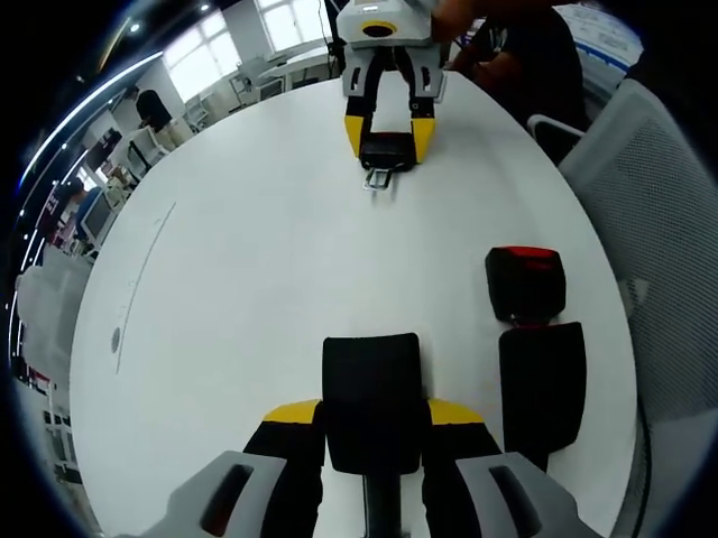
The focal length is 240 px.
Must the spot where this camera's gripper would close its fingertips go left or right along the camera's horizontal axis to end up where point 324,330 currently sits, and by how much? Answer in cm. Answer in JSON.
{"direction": "left", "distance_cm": 3.3}

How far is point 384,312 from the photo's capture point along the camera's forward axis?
0.157m

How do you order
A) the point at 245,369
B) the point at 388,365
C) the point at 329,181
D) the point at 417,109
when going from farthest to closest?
the point at 329,181, the point at 417,109, the point at 245,369, the point at 388,365

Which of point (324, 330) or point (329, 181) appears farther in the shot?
point (329, 181)

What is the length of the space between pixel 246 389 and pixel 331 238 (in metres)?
0.136

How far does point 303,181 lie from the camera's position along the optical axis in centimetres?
23.1

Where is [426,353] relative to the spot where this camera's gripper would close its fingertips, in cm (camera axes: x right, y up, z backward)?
(3.3, 1.5, -2.5)

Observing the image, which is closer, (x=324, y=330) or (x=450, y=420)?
(x=450, y=420)

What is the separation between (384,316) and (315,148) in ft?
0.759

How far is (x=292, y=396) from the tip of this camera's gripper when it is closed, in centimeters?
6.2

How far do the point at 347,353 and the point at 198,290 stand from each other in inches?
7.07

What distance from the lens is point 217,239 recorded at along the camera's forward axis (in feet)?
0.711

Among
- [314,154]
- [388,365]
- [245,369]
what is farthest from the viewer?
[314,154]

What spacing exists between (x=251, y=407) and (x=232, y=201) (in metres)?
0.230

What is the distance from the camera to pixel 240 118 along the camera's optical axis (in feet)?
1.485

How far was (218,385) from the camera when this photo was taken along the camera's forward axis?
148 millimetres

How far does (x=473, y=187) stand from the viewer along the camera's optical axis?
0.637ft

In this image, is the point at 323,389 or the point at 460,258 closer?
the point at 323,389

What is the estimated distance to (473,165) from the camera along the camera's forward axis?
0.683ft

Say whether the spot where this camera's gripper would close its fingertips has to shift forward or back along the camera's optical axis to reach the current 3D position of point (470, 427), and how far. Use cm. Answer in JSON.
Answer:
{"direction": "back", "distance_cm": 4.4}

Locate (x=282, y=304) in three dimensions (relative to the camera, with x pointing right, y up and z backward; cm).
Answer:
(-6.5, -1.6, -17.0)

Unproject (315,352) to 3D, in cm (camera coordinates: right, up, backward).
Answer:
(-3.5, -4.6, -15.1)

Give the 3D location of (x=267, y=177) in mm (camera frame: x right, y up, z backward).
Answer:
(-122, 128, -249)

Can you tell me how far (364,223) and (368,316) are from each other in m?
0.079

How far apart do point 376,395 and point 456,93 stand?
0.468 m

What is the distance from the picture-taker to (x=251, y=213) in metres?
0.223

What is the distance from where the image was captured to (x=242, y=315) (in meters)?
0.171
